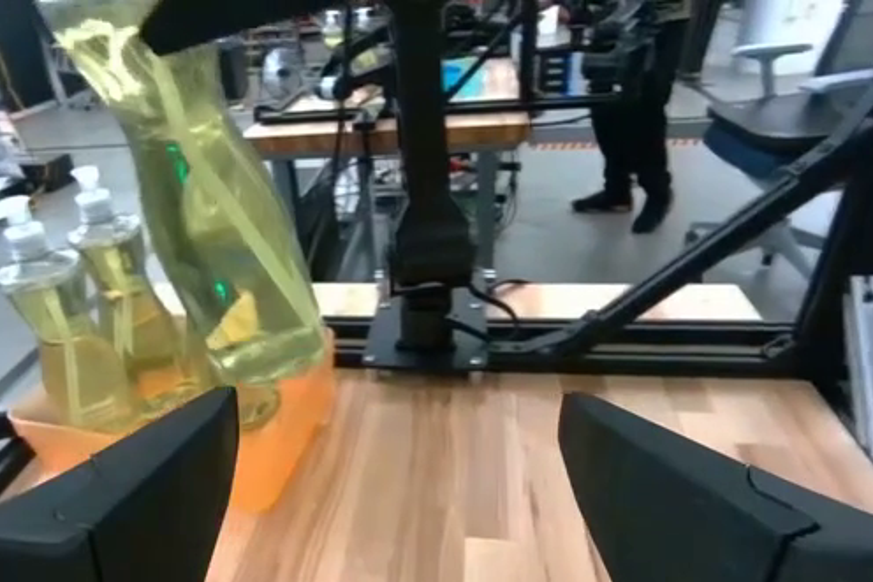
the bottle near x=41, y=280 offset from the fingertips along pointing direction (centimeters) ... 32.4
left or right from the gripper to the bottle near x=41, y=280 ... left
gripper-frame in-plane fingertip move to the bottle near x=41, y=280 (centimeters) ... left: 25.6, down: 6.4
